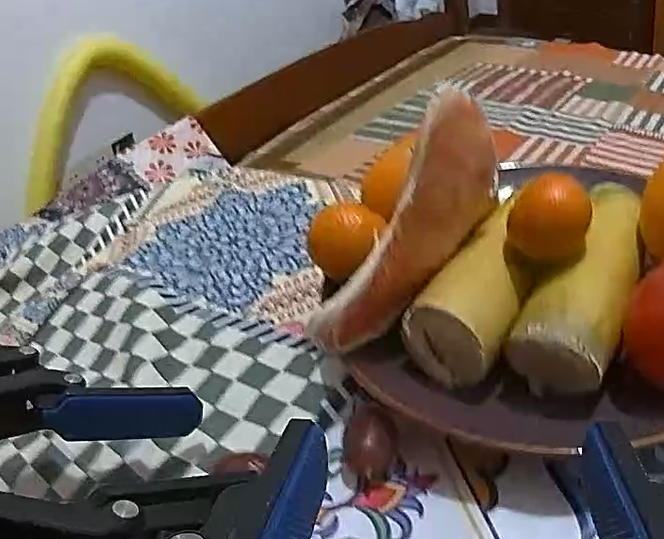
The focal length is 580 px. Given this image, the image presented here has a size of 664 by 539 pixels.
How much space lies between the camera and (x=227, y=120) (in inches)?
33.63

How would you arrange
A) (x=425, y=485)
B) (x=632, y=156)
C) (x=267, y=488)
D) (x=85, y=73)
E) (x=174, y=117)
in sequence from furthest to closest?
1. (x=174, y=117)
2. (x=85, y=73)
3. (x=632, y=156)
4. (x=425, y=485)
5. (x=267, y=488)

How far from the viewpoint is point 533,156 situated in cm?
76.0

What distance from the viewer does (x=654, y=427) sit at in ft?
0.52

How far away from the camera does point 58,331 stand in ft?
1.00

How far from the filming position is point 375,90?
1.08 meters

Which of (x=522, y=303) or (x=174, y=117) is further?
(x=174, y=117)

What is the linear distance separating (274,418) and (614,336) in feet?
0.43

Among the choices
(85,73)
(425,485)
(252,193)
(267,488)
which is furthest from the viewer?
(85,73)

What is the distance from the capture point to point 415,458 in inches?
7.72

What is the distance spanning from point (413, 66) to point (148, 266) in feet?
3.17

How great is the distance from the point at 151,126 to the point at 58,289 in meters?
1.21

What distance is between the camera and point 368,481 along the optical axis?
192 mm

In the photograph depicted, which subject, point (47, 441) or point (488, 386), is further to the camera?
point (47, 441)

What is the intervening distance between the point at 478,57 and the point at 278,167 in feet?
1.90

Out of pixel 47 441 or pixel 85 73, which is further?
pixel 85 73

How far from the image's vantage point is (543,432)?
6.78 inches

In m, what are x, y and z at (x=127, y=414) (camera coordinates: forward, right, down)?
(0.188, -0.072, 0.048)

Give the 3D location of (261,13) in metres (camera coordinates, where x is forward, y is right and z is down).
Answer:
(1.634, -0.237, -0.762)

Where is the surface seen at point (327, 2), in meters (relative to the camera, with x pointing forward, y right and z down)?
(1.851, -0.046, -0.907)

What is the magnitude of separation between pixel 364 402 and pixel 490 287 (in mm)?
66

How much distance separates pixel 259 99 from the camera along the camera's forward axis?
2.946 feet

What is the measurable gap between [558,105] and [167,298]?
811mm
